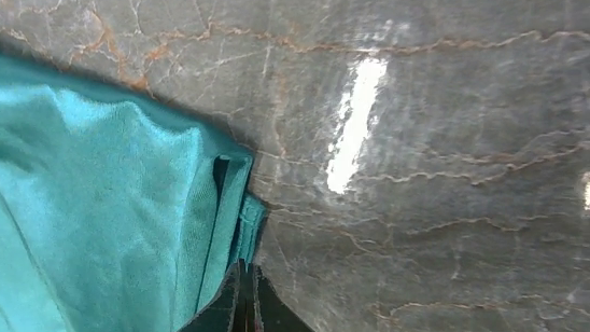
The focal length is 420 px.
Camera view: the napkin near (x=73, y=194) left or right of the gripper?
left
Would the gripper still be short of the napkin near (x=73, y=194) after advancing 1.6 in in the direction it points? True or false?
true
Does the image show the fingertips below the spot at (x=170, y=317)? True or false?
false
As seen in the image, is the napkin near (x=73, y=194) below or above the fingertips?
above
